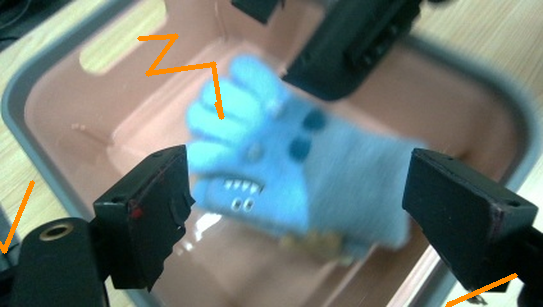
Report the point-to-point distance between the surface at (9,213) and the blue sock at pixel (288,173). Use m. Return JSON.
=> {"answer_m": 0.255}
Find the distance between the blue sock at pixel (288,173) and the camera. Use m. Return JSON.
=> {"answer_m": 0.151}
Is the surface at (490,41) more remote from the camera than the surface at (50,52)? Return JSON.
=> {"answer": true}
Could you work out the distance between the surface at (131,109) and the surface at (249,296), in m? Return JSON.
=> {"answer_m": 0.199}
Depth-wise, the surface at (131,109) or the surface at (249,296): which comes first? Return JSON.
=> {"answer": "surface at (249,296)"}
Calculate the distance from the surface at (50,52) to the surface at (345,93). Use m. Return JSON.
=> {"answer_m": 0.208}
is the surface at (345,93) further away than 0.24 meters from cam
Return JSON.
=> {"answer": false}
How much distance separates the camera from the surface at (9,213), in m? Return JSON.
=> {"answer_m": 0.239}
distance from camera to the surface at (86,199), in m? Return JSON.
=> {"answer_m": 0.157}
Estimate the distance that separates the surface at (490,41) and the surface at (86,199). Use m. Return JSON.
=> {"answer_m": 0.345}
